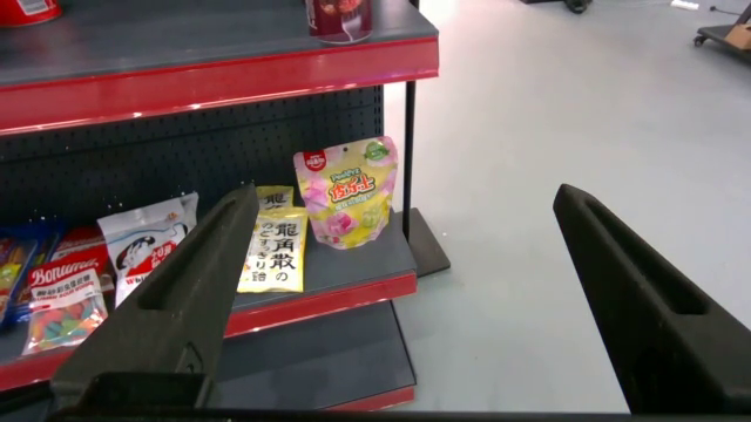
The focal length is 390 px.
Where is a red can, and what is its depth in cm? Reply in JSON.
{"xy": [340, 18], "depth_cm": 35.8}
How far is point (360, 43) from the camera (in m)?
0.377
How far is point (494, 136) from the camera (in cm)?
185.9
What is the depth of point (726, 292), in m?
1.294
